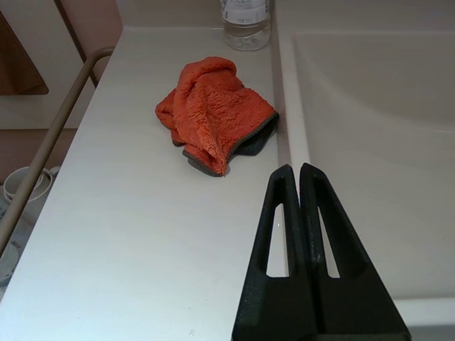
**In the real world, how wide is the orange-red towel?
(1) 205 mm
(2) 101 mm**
2

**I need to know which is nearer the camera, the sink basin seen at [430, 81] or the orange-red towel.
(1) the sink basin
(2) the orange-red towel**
2

